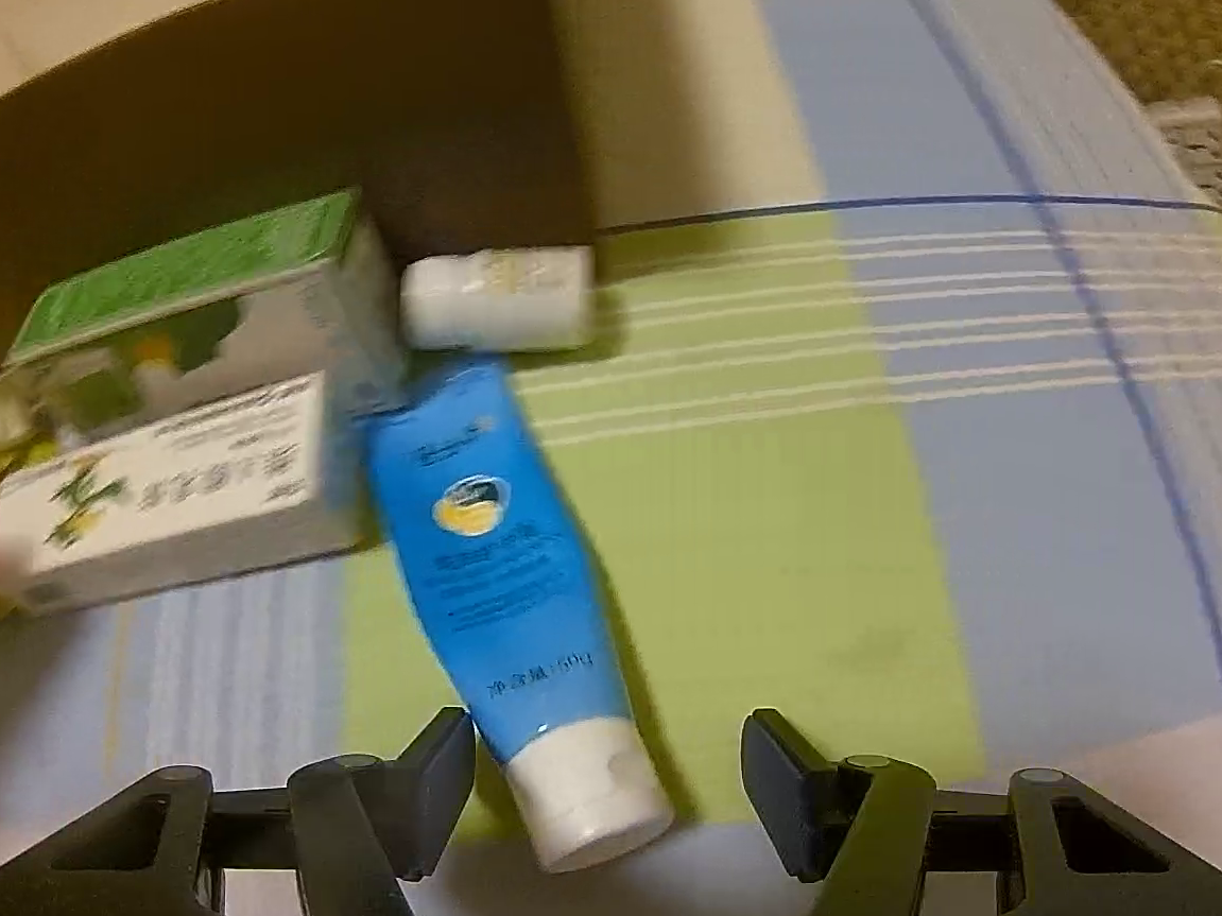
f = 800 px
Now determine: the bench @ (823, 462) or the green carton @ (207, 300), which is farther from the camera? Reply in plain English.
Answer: As for the bench @ (823, 462) and the green carton @ (207, 300), the farther away is the bench.
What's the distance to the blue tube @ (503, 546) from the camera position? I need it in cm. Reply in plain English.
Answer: The blue tube @ (503, 546) lies at roughly 18.0cm from the camera.
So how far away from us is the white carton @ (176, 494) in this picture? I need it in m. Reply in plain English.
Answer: Measured from the camera, the white carton @ (176, 494) is 0.183m away.
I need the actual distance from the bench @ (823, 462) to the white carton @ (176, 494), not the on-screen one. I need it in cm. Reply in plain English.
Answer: Measured point to point, the bench @ (823, 462) and the white carton @ (176, 494) are 16.8cm apart.
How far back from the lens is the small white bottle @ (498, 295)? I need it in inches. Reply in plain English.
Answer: In camera coordinates, the small white bottle @ (498, 295) has a depth of 8.0in.
